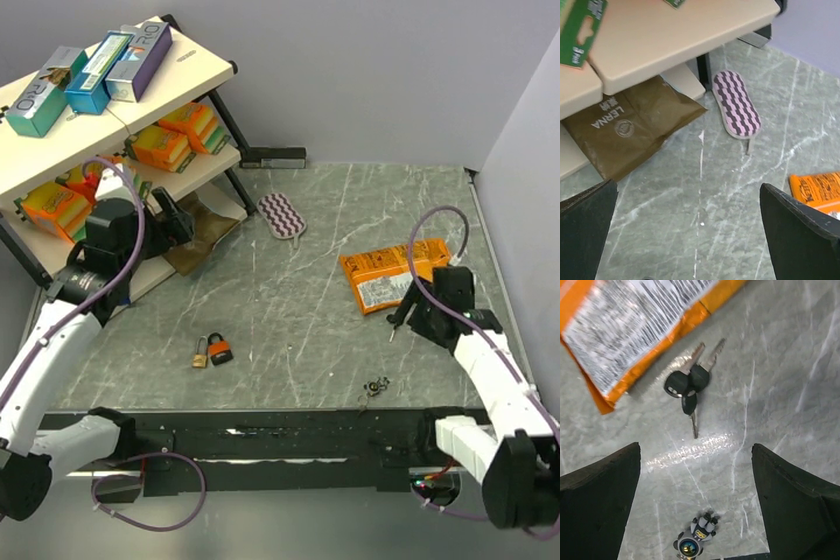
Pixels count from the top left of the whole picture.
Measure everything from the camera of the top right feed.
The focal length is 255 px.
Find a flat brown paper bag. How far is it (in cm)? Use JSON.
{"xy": [631, 123], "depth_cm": 37.0}
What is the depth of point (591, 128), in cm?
35.1
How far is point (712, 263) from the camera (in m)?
0.44
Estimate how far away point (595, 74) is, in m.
0.18
